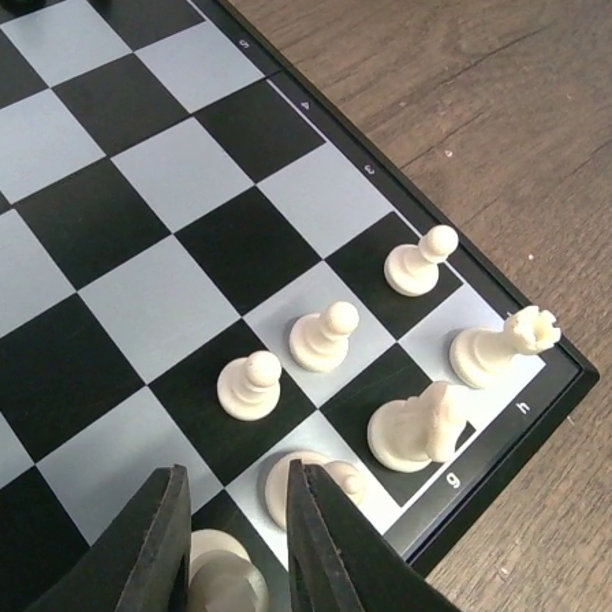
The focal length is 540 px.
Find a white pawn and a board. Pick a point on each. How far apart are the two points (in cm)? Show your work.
White pawn: pixel (411, 271), depth ≈ 15.2 cm
Board: pixel (104, 196), depth ≈ 15.5 cm
Difference across the image ≈ 9.1 cm
Depth difference = 15.5 - 15.2 = 0.3 cm
Straight-line distance = sqrt(difference across the image^2 + depth difference^2) = sqrt(9.1^2 + 0.3^2) = 9.1 cm
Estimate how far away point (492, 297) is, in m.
0.163
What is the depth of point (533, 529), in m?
0.153
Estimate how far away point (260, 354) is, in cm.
11.9
